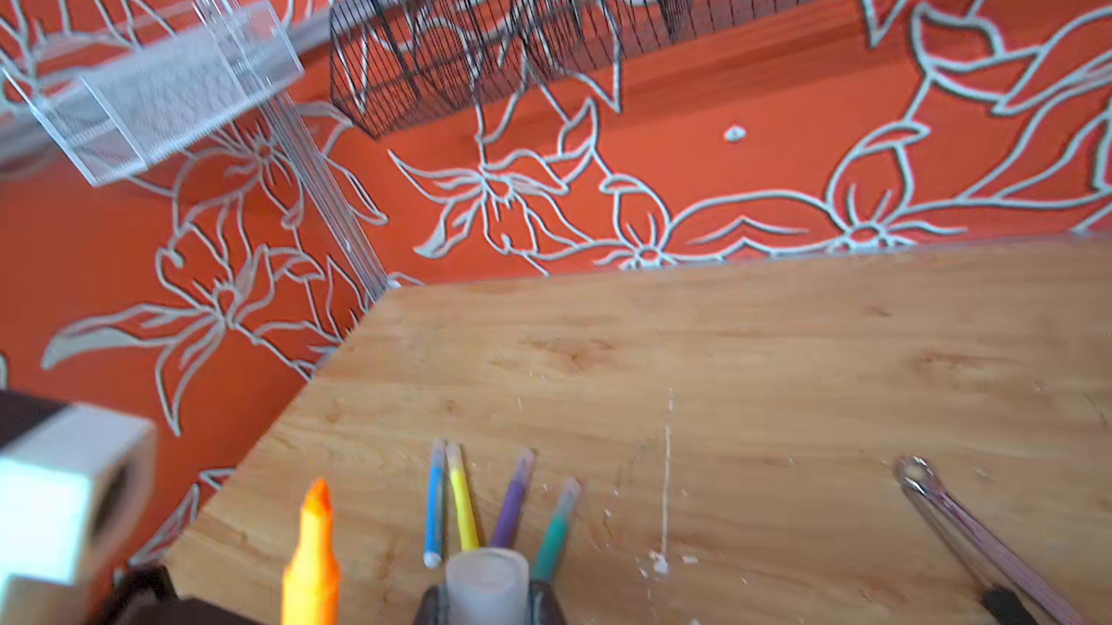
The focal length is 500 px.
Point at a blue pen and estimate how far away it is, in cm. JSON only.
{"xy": [432, 556], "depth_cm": 43.3}
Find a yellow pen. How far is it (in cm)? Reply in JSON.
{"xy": [452, 449], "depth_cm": 52.6}
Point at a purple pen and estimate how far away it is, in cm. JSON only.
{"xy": [506, 526], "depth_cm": 42.9}
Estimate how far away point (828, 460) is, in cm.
37.4
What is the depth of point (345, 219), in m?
0.870
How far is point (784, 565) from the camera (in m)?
0.334
